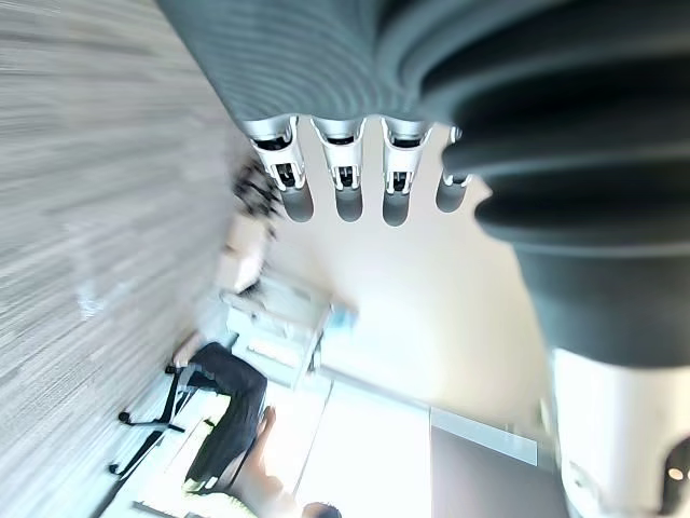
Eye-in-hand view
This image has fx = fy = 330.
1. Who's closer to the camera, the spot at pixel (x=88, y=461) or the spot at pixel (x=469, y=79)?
The spot at pixel (x=469, y=79).
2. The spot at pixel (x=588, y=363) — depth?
8.2 centimetres.
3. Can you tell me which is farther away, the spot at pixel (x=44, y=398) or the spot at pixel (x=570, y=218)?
The spot at pixel (x=44, y=398).
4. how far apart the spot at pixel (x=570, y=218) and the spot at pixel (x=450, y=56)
3.8 centimetres.
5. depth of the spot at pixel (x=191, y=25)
6.7 centimetres.
